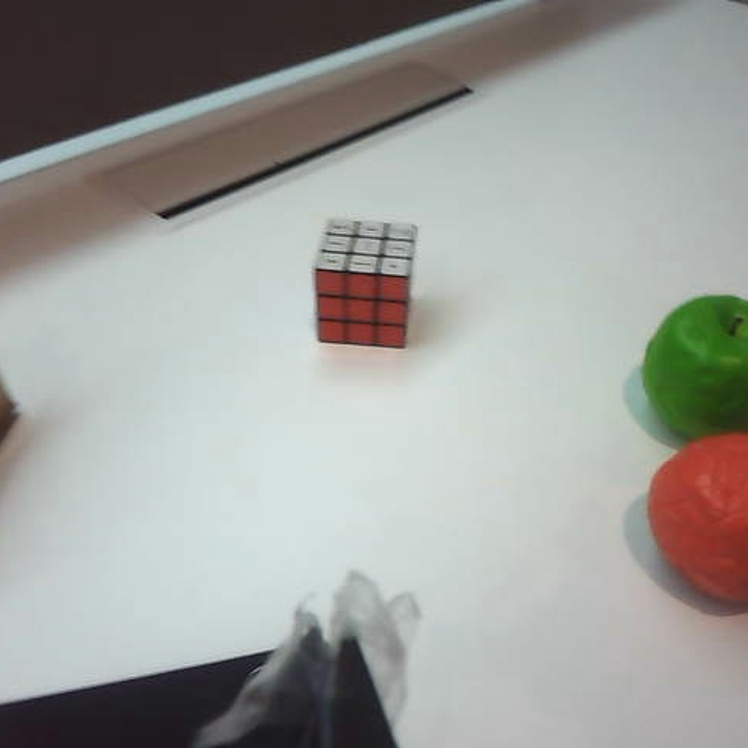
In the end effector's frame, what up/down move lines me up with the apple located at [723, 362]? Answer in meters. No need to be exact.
You'd move 0.09 meters down.
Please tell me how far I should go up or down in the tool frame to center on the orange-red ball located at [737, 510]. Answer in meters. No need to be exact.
Move 0.11 meters down.
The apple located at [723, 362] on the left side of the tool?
no
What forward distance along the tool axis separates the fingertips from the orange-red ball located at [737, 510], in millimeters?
Still 165 millimeters.
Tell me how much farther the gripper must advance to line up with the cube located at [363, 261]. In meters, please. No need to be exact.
0.34 meters in the pointing direction.
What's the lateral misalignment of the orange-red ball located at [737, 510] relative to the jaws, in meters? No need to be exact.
About 0.15 meters to the right.
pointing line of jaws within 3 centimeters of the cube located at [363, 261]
no
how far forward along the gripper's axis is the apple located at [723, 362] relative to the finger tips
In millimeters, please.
250 millimeters forward.
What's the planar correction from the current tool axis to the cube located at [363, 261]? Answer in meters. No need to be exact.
It's 0.01 meters to the left and 0.06 meters down.
